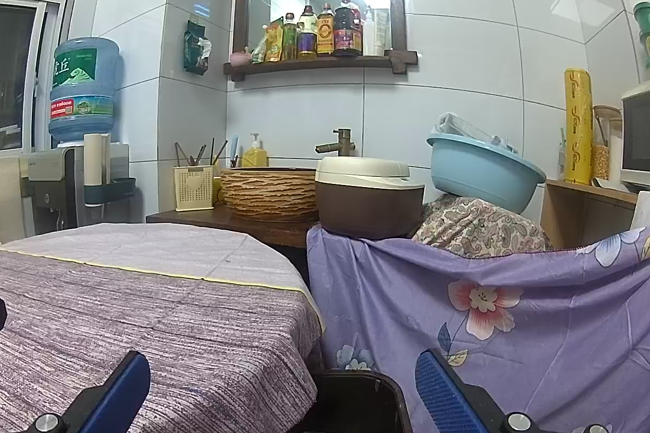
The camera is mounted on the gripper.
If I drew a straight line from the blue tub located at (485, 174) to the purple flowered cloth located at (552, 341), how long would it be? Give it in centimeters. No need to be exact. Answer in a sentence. Taking depth into account, the blue tub located at (485, 174) and the purple flowered cloth located at (552, 341) are 42 centimetres apart.
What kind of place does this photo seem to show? A tiled kitchen or washing area
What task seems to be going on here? The gripper is holding nothing and facing a cluttered room, so the task isn't clear yet.
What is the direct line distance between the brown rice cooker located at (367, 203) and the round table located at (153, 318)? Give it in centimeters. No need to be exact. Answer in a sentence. The segment joining the brown rice cooker located at (367, 203) and the round table located at (153, 318) has a length of 51 centimetres.
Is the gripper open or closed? Open
